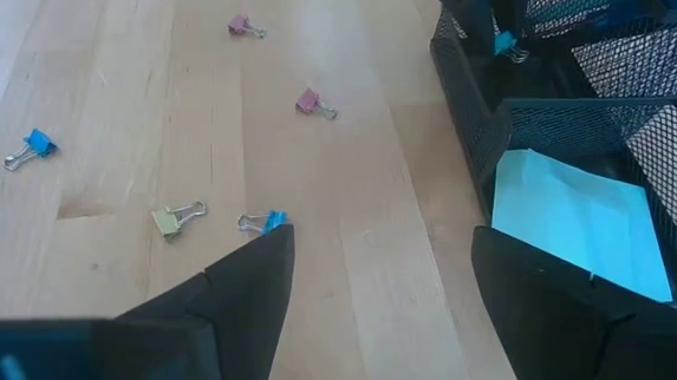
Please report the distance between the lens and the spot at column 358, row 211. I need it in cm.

20.8 cm

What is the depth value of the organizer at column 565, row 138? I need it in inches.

8.4 in

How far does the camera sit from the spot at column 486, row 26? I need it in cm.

21.4 cm

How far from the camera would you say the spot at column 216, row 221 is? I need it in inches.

7.9 in

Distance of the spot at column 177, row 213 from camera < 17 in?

Yes

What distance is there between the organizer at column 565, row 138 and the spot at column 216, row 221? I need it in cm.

19.7 cm

